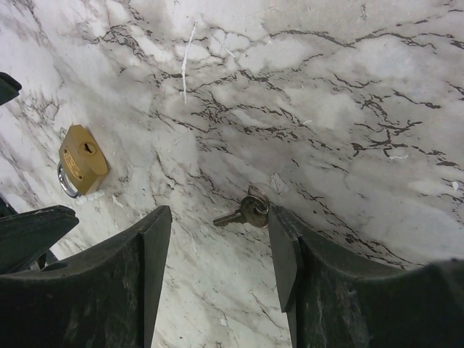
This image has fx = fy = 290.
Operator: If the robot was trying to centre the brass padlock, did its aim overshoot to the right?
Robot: yes
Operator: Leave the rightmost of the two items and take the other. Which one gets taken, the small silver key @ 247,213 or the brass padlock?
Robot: the brass padlock
